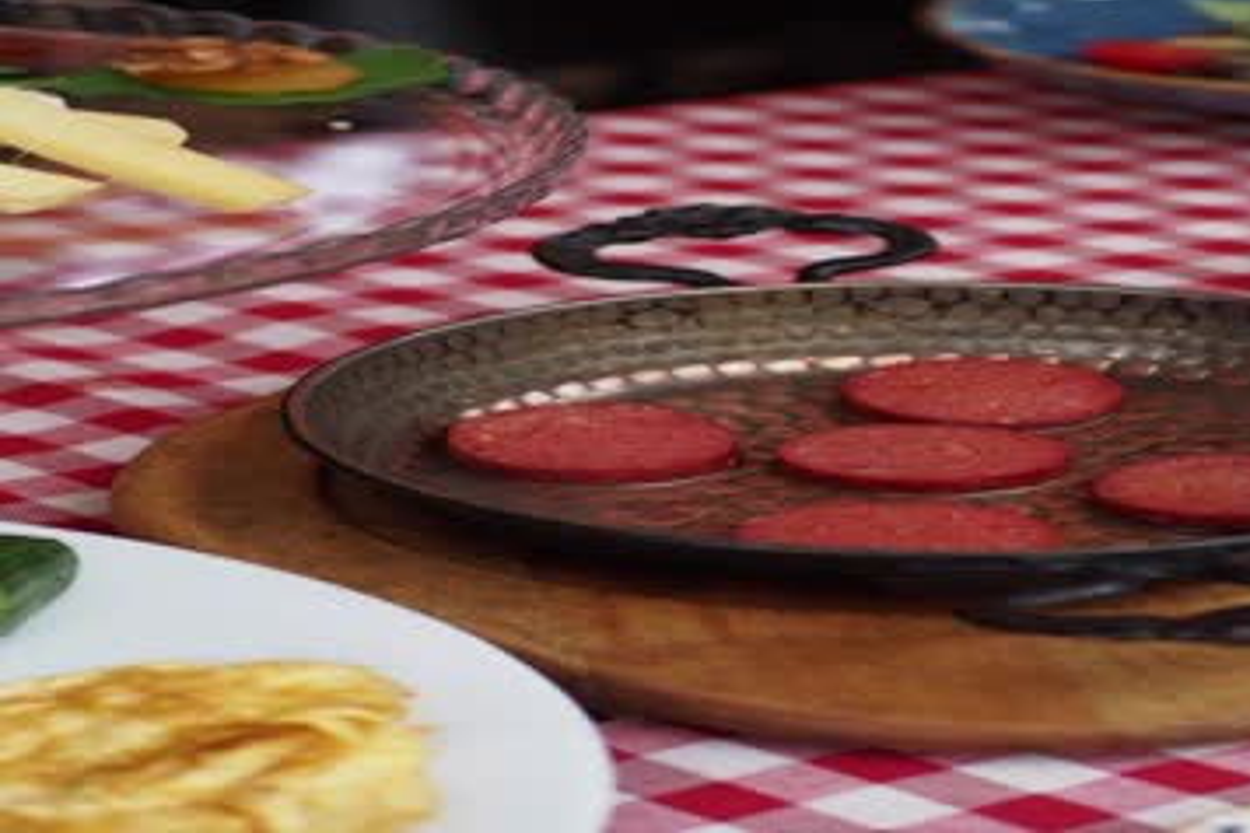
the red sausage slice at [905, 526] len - 4.6 cm
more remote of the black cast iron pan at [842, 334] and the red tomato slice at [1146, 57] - the red tomato slice
